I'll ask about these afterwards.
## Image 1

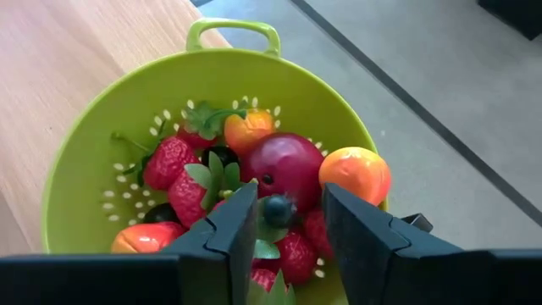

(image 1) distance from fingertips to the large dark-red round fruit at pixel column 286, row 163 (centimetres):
3
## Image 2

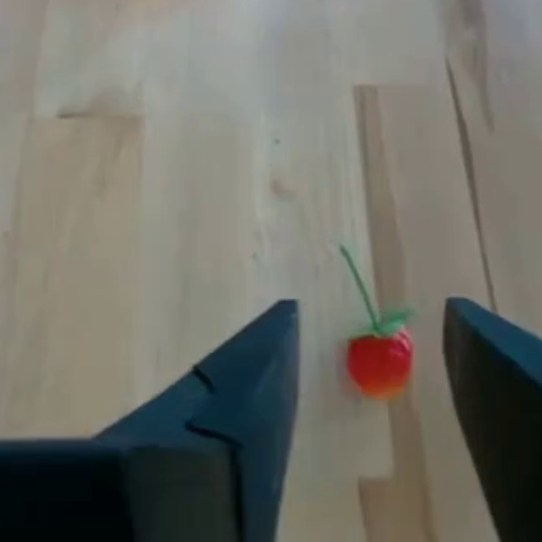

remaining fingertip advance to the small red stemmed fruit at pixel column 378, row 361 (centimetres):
6
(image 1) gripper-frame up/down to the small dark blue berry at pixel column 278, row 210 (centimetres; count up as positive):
-1
